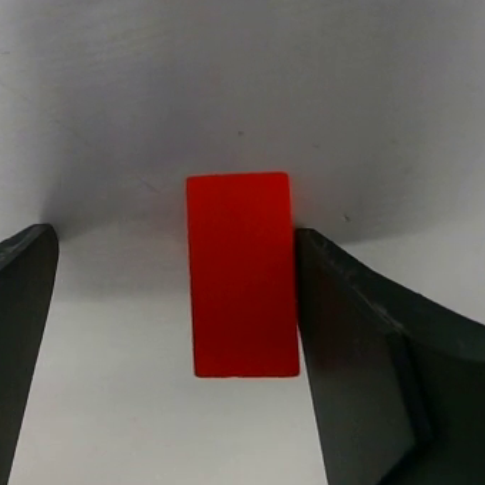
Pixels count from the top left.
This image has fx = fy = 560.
The small red block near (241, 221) lies to the gripper's right.
The range from the camera to the small red block is 13cm.
